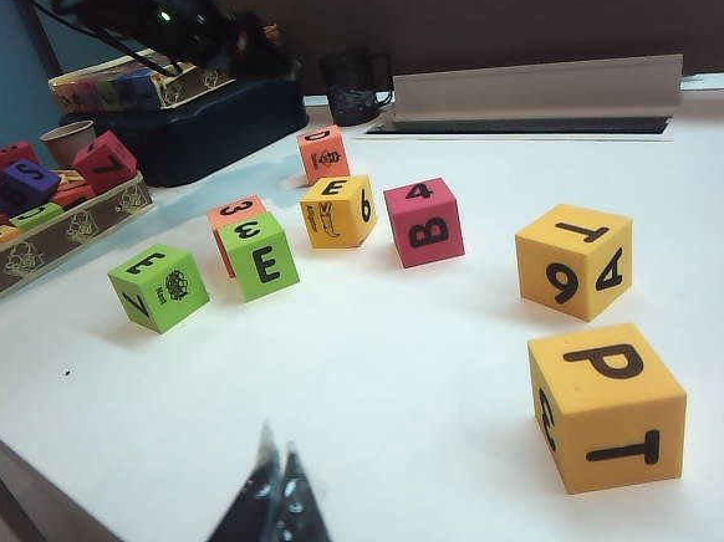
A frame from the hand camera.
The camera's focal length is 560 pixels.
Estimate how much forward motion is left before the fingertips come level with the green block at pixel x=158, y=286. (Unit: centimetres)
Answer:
29.9
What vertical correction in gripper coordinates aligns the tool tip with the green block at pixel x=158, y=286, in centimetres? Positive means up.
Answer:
-18.3
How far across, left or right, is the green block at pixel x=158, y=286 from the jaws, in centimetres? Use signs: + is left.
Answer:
+13.6
